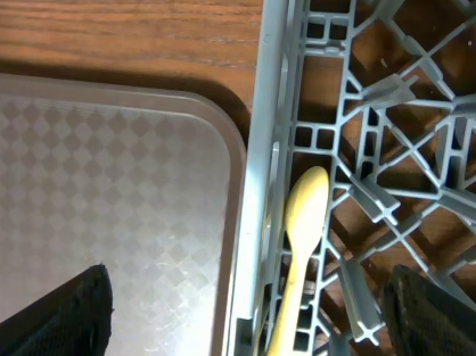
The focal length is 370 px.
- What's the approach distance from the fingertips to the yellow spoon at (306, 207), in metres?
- 0.114 metres
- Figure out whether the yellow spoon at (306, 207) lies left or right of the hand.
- right
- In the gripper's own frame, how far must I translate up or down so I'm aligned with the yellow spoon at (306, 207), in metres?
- down 0.043 metres
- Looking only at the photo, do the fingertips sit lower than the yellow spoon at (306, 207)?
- yes
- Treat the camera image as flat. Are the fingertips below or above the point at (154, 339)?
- above
